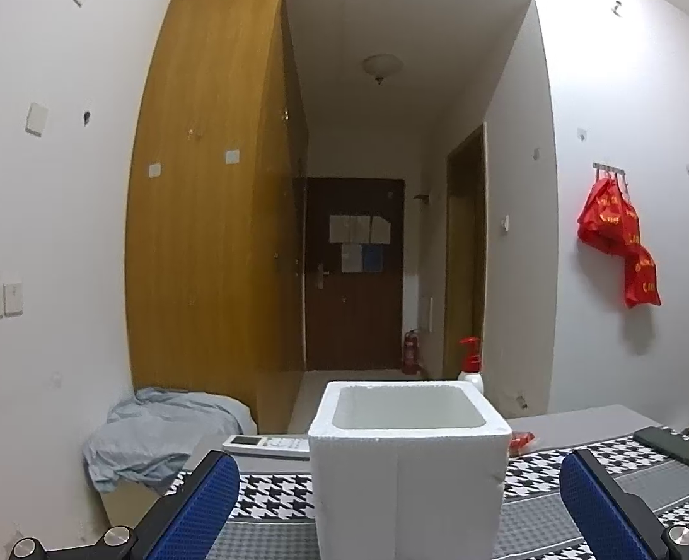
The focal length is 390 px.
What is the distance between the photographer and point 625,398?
1.471m

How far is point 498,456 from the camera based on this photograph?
29.1cm

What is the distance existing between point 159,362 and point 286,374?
3.892 feet

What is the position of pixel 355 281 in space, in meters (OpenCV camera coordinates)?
(0.119, 0.017, 4.094)

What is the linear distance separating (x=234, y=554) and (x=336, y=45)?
271.0 cm

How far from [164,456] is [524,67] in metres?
2.329

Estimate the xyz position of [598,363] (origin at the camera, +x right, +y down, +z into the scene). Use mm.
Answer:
(1150, 350, 1464)

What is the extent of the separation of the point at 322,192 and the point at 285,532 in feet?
12.779

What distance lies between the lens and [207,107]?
1.512 m

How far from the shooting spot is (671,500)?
0.323 metres

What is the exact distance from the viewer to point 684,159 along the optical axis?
4.822ft

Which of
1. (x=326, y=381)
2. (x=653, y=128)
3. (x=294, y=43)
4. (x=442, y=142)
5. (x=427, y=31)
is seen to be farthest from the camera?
(x=326, y=381)

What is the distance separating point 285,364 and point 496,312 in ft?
4.567

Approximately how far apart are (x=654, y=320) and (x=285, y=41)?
8.160 feet

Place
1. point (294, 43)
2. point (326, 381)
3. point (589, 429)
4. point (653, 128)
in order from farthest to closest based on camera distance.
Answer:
point (326, 381), point (294, 43), point (653, 128), point (589, 429)

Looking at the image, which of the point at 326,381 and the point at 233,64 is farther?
the point at 326,381

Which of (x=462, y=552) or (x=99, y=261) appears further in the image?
(x=99, y=261)

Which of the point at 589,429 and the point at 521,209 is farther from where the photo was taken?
the point at 521,209

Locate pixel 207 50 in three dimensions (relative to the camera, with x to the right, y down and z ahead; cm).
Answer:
(-66.6, -108.2, 150.6)

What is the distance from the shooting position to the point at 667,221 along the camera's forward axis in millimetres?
1470

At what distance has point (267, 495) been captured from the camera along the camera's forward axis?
0.464 m

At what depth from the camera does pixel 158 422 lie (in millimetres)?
1252

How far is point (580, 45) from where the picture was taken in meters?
1.445
